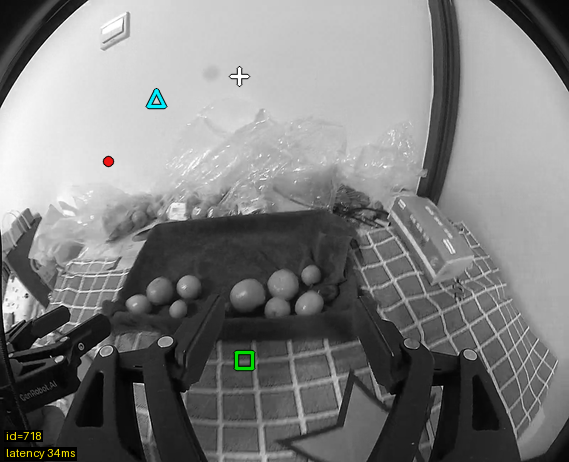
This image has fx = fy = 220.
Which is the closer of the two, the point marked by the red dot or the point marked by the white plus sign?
Should be the point marked by the white plus sign.
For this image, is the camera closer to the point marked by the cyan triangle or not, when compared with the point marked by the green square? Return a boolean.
False
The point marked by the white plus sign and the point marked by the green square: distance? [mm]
Approximately 503 mm.
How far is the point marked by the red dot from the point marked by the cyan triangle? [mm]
It comes to 222 mm.
